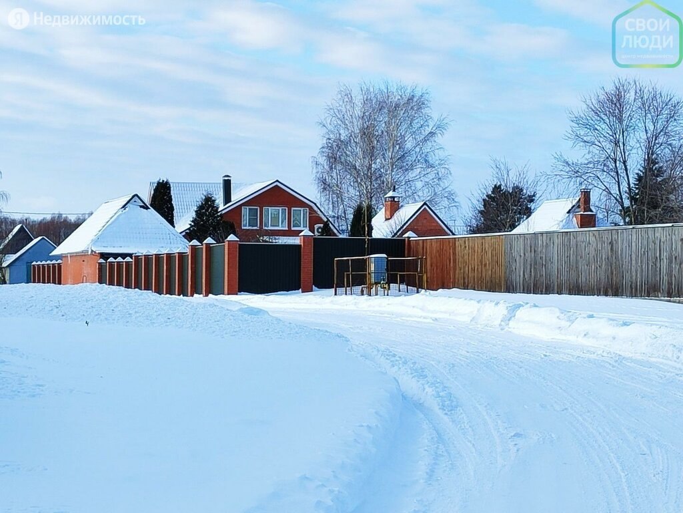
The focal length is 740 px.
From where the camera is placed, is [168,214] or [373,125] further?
[168,214]

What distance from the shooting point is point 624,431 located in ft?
23.1

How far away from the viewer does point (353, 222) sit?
138 ft

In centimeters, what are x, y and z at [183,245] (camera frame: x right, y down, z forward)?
(-876, -61, 4109)

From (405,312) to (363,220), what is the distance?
22.2m

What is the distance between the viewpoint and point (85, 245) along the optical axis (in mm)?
40344

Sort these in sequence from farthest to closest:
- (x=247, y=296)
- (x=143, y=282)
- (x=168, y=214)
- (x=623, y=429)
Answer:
(x=168, y=214), (x=143, y=282), (x=247, y=296), (x=623, y=429)

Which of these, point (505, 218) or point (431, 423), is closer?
point (431, 423)

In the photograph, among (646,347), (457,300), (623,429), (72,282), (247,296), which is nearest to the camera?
(623,429)

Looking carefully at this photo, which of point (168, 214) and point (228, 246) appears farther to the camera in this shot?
point (168, 214)

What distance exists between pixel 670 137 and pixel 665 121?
31.7 inches

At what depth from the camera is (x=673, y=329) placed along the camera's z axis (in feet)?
41.8

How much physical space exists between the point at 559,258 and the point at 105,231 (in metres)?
26.1

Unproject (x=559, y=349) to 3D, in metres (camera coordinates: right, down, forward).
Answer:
(3.66, 1.55, 12.43)

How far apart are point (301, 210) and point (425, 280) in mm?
22593

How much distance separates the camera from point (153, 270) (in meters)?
33.9

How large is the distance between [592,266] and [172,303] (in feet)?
42.1

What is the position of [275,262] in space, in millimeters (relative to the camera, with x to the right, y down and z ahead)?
(-2602, 225, 29312)

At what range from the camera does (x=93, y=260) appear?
3988 cm

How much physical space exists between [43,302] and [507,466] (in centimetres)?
966

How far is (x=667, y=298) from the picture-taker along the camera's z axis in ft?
62.5

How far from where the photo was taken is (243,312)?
15492 mm

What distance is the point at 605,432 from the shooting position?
7000 mm
